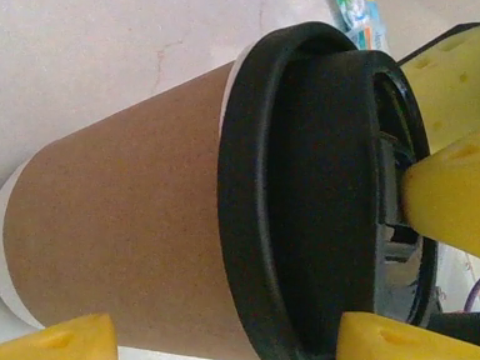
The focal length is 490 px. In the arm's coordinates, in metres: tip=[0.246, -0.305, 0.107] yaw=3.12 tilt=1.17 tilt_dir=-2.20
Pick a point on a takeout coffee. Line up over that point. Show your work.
Takeout coffee: pixel (130, 231)
Where the gripper would land: (226, 338)
Gap right in the picture ≈ -0.009 m
Gap up in the picture ≈ 0.022 m
Picture right, in the arm's axes = (cos(yaw), sin(yaw)) = (cos(3.12), sin(3.12)) = (-1.000, 0.022)
Picture up, in the arm's axes = (-sin(yaw), cos(yaw)) = (-0.022, -1.000)
Move = gap right × picture right + gap up × picture up = -0.009 × (-1.000, 0.022) + 0.022 × (-0.022, -1.000) = (0.009, -0.022) m
Target = tip + move = (0.246, -0.305) + (0.009, -0.022) = (0.255, -0.327) m
Length of the move = √(0.009² + (-0.022)²) = 0.024 m
Already lined up (within 0.02 m)? 0.024 ≥ 0.02, so no
